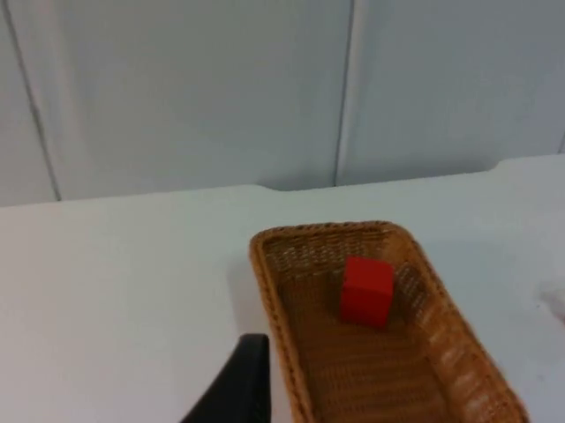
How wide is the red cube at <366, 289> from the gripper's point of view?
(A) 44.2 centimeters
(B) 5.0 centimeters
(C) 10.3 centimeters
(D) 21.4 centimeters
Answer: B
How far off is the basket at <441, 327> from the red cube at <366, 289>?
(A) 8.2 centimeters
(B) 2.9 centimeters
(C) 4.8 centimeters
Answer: A
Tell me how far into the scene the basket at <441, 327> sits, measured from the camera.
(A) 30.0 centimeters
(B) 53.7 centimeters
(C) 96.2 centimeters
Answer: B
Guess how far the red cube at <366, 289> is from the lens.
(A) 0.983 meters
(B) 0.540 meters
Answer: B
